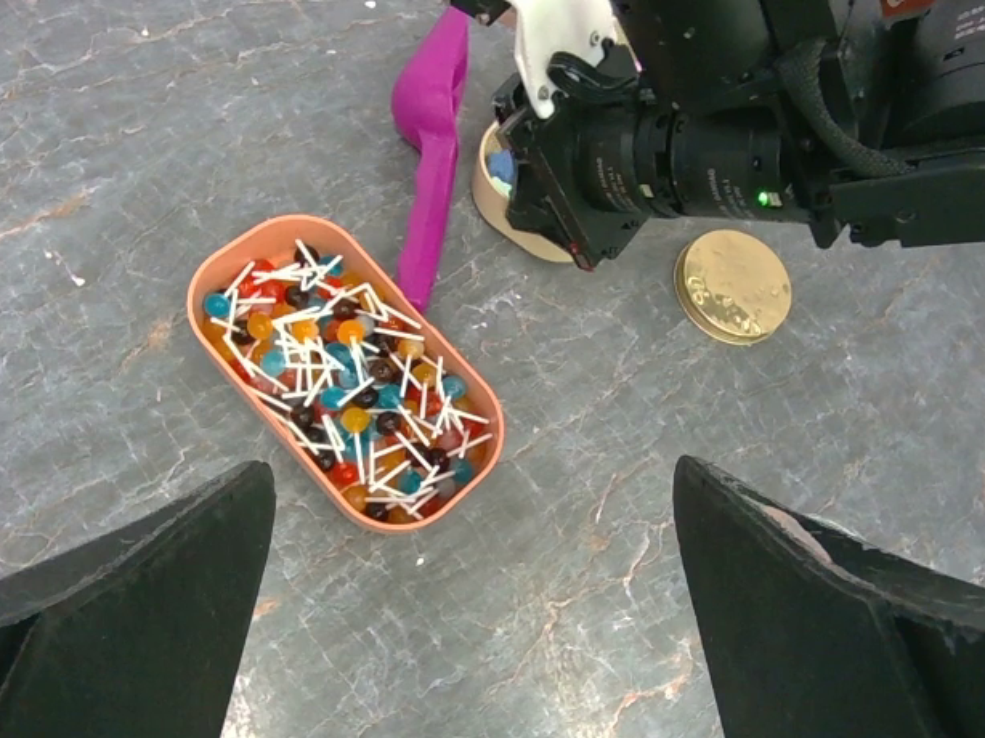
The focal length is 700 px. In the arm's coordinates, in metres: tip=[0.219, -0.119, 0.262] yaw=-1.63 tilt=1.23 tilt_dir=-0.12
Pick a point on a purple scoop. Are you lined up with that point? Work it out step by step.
Purple scoop: at (427, 89)
Where the gripper would land if it went straight down: (390, 573)
Error right in the image ≈ 0.007 m
Error up in the image ≈ 0.284 m
Image right, in the arm's axes = (cos(yaw), sin(yaw)) = (cos(-1.63), sin(-1.63)) = (-0.059, -0.998)
Image up, in the arm's axes = (-sin(yaw), cos(yaw)) = (0.998, -0.059)
Move = error right * image right + error up * image up = 0.007 * (-0.059, -0.998) + 0.284 * (0.998, -0.059) = (0.283, -0.024) m
Goal = tip + move = (0.219, -0.119) + (0.283, -0.024) = (0.502, -0.143) m
Distance to move = sqrt(0.283^2 + (-0.024)^2) = 0.284 m
Lined up (within 0.02 m)? 0.284 >= 0.02, so no
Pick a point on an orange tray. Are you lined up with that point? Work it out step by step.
Orange tray: at (267, 241)
Where the gripper would land if it went straight down: (390, 573)
Error right in the image ≈ -0.081 m
Error up in the image ≈ 0.183 m
Image right, in the arm's axes = (cos(yaw), sin(yaw)) = (cos(-1.63), sin(-1.63)) = (-0.059, -0.998)
Image up, in the arm's axes = (-sin(yaw), cos(yaw)) = (0.998, -0.059)
Move = error right * image right + error up * image up = -0.081 * (-0.059, -0.998) + 0.183 * (0.998, -0.059) = (0.187, 0.070) m
Goal = tip + move = (0.219, -0.119) + (0.187, 0.070) = (0.406, -0.049) m
Distance to move = sqrt(0.187^2 + 0.070^2) = 0.200 m
Lined up (within 0.02 m)? 0.200 >= 0.02, so no
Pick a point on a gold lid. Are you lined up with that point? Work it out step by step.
Gold lid: at (730, 271)
Where the gripper would land if it went straight down: (390, 573)
Error right in the image ≈ 0.225 m
Error up in the image ≈ 0.204 m
Image right, in the arm's axes = (cos(yaw), sin(yaw)) = (cos(-1.63), sin(-1.63)) = (-0.059, -0.998)
Image up, in the arm's axes = (-sin(yaw), cos(yaw)) = (0.998, -0.059)
Move = error right * image right + error up * image up = 0.225 * (-0.059, -0.998) + 0.204 * (0.998, -0.059) = (0.190, -0.237) m
Goal = tip + move = (0.219, -0.119) + (0.190, -0.237) = (0.409, -0.356) m
Distance to move = sqrt(0.190^2 + (-0.237)^2) = 0.304 m
Lined up (within 0.02 m)? 0.304 >= 0.02, so no
